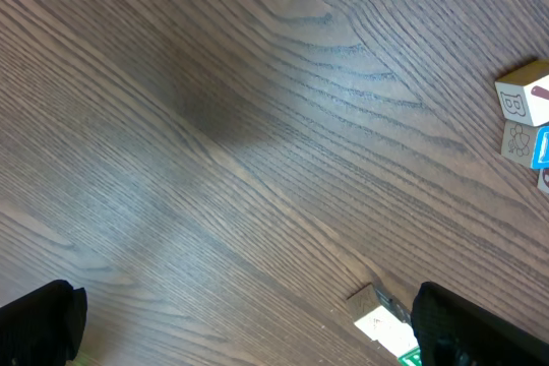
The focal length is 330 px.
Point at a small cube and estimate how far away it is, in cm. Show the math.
Location: (530, 86)
Edge pixels: (527, 65), (527, 124)
Span in the image = 124 - 65 = 59 px
True span: about 4.0 cm
Depth = focal length * true span / span in the image = 330 * 4.0 / 59 = 22.4 cm
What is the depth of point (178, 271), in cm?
31.1
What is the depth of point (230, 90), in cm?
24.5
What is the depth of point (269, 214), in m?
0.283
